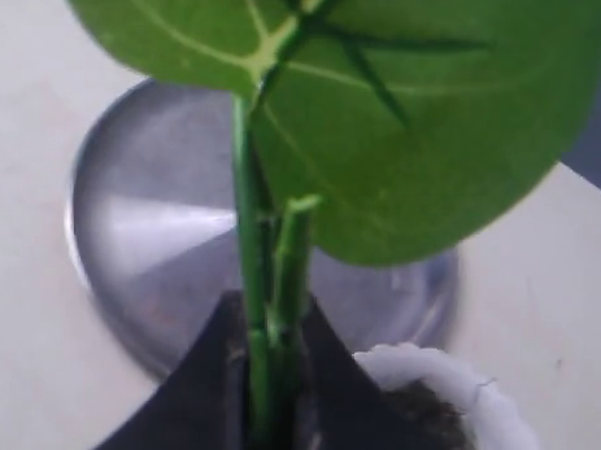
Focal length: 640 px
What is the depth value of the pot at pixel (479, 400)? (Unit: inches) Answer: 12.2 in.
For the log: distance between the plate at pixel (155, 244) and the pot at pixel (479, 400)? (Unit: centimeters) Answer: 20.0 cm.
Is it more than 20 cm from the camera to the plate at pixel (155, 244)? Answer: Yes.
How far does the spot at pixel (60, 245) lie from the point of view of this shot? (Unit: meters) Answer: 0.372 m.
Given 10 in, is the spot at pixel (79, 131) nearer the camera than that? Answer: No.
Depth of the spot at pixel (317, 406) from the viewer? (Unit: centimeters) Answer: 8.1 cm.
